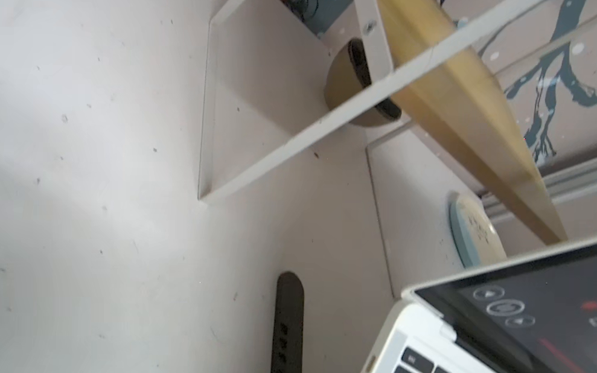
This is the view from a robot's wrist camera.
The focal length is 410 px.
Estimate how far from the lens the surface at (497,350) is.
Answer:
10.0 inches
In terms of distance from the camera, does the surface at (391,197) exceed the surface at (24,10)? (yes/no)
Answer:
yes
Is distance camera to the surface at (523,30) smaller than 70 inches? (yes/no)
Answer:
yes
